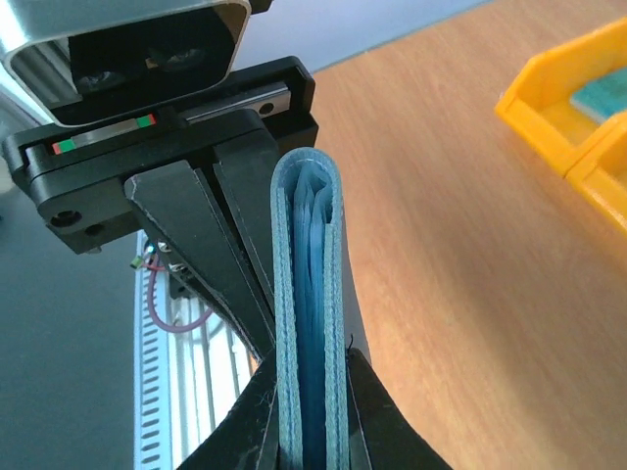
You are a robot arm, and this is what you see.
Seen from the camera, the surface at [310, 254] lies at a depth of 8.5 centimeters.
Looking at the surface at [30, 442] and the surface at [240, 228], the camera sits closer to the surface at [240, 228].
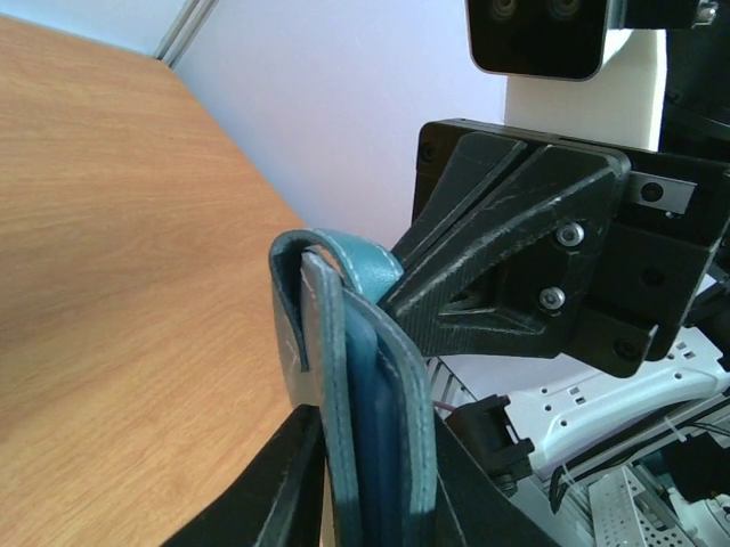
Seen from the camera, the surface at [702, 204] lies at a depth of 12.5 centimeters.
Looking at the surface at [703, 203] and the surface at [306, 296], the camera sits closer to the surface at [306, 296].
